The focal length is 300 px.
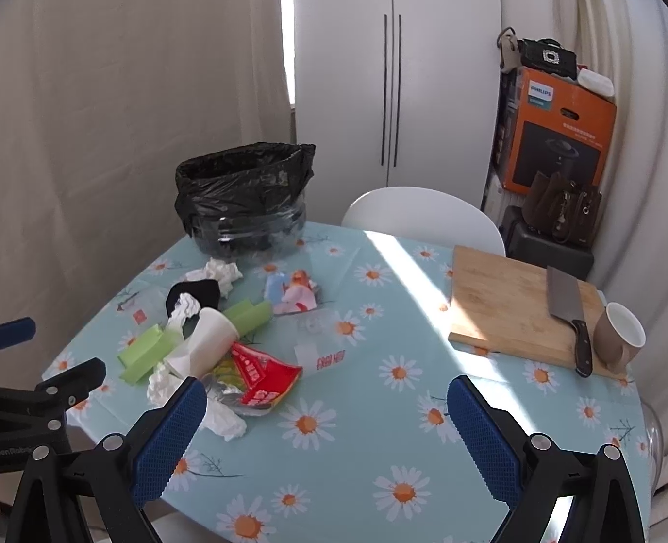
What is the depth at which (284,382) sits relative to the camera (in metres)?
0.32

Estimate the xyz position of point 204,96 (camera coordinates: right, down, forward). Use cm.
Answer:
(-42.2, -59.5, 80.5)

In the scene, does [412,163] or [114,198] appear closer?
[114,198]

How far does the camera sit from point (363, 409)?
312 millimetres

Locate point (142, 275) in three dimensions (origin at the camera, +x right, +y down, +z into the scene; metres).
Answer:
(-0.389, 0.001, 0.520)

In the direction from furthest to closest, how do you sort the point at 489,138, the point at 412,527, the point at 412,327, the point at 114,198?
the point at 489,138, the point at 114,198, the point at 412,327, the point at 412,527

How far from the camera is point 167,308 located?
391 mm

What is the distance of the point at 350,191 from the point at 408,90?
2.072ft

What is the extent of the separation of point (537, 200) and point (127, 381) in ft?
4.02

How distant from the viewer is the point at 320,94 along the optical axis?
4.272ft

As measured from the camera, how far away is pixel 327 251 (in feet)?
1.89

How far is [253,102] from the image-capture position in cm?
105.8

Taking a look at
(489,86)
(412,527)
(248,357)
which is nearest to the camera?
(412,527)

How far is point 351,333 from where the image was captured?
40.5 cm

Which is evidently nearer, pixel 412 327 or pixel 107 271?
pixel 412 327

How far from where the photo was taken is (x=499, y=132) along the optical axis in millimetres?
1125

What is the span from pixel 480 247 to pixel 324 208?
1191mm

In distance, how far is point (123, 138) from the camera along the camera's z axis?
0.58 meters

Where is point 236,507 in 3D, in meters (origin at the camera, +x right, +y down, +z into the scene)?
(-0.094, 0.229, 0.212)

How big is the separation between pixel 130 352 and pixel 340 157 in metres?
1.37

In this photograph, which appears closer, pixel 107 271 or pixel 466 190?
pixel 107 271

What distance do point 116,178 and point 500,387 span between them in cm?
91.3

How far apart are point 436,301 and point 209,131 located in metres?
0.90
